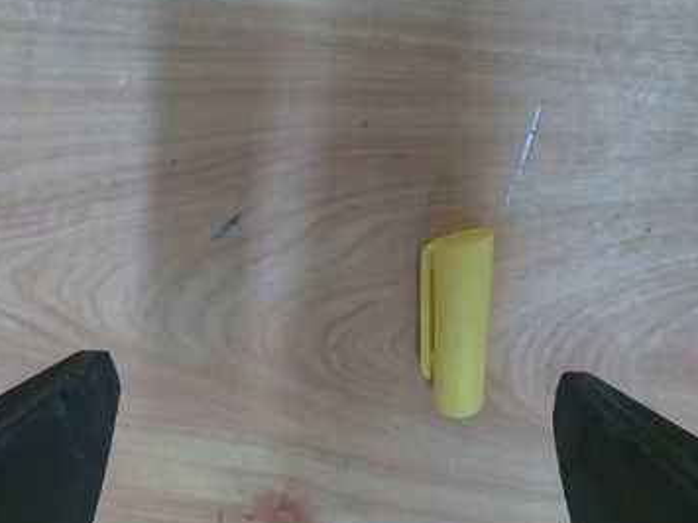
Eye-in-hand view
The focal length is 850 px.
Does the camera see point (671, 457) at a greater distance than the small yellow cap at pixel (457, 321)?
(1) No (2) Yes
1
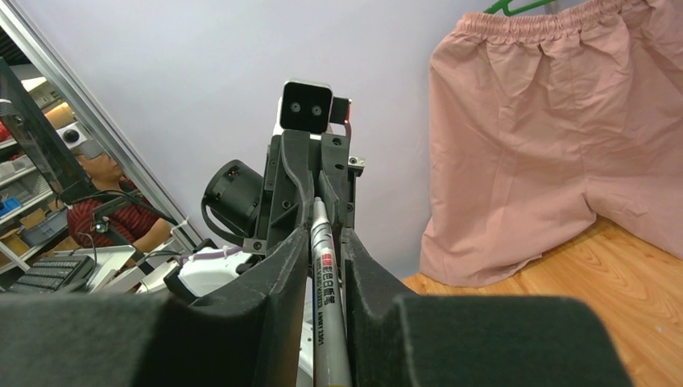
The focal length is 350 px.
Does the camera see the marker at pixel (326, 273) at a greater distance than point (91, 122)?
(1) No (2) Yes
1
